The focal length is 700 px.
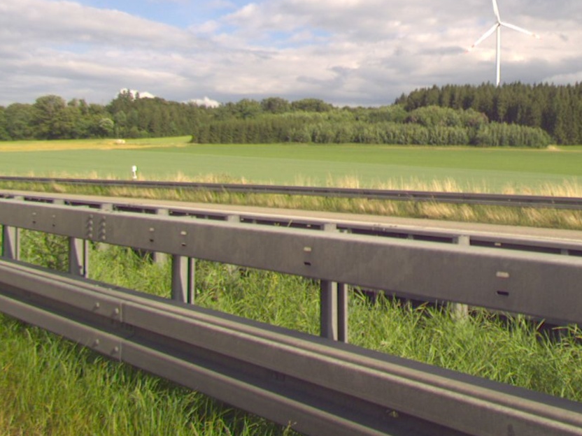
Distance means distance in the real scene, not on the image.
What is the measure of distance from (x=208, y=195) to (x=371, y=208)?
917 centimetres

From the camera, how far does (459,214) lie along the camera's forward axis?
1892 centimetres

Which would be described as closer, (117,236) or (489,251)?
(489,251)

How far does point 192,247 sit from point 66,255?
6.38 m

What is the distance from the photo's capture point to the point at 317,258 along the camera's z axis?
11919 millimetres

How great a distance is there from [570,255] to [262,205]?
50.4 ft

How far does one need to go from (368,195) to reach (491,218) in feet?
16.1

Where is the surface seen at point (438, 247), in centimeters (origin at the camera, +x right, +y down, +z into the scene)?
(278, 56, 1289)

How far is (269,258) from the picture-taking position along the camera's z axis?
1239cm

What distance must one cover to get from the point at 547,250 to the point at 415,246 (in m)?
2.54

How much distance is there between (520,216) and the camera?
17.5 metres

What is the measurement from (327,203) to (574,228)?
9.10 meters

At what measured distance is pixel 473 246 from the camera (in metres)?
12.9

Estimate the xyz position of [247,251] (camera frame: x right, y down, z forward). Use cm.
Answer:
(-73, 59, 1324)

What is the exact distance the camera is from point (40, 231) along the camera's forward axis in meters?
5.11

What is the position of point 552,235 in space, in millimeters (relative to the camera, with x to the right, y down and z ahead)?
(5745, 403, 14805)

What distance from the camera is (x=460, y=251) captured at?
40.4 ft

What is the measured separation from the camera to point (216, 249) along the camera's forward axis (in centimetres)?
1372

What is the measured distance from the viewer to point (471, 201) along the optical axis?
1885 cm
